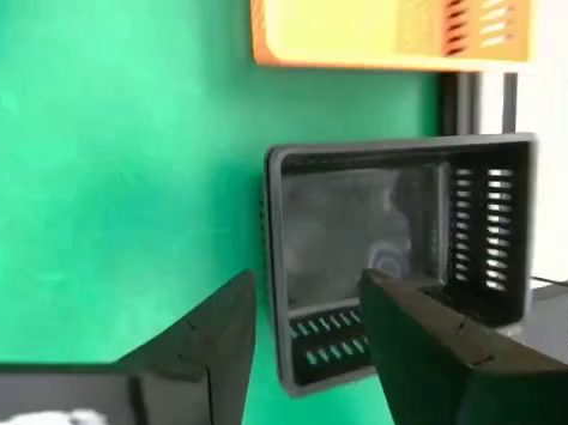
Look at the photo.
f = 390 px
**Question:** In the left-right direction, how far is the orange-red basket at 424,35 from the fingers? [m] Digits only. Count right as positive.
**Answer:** 0.083

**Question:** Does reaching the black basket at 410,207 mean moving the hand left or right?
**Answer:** right

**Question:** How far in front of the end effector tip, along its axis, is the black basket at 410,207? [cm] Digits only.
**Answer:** 13.5

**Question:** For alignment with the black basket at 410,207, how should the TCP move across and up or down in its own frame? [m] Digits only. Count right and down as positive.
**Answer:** (0.078, 0.024)

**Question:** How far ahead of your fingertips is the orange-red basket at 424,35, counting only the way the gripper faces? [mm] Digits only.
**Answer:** 161

